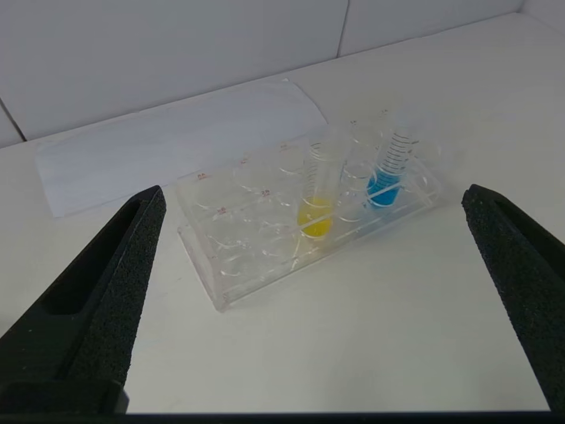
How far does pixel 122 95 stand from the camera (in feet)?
1.35

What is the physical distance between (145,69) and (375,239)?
0.978 ft

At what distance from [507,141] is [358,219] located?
0.24 meters

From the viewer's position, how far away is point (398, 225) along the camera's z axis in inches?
14.63

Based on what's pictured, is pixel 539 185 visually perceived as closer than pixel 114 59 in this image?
No

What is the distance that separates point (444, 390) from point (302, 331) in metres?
0.12

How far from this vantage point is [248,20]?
0.42 meters

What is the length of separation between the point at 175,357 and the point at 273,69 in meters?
0.37

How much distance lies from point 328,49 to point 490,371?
1.378ft

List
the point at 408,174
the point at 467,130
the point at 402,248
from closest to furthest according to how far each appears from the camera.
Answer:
the point at 402,248 → the point at 408,174 → the point at 467,130

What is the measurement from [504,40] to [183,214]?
58.9cm

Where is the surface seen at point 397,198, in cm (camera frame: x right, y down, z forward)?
(11.9, -1.4, 39.0)

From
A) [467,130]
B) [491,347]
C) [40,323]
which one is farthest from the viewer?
[467,130]

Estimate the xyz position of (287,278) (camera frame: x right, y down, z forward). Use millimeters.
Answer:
(5, 57, 329)

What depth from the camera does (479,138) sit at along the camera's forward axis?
0.46 meters

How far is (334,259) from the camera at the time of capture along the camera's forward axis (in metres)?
0.34

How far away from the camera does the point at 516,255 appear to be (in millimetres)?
92

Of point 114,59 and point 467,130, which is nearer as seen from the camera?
point 114,59

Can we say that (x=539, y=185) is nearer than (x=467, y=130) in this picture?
Yes

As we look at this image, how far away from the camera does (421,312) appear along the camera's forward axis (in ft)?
1.05

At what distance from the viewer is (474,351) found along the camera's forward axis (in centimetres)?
30.5

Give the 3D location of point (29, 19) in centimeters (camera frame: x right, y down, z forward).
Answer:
(-21.3, -16.3, 31.8)

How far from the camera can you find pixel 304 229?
33.1cm
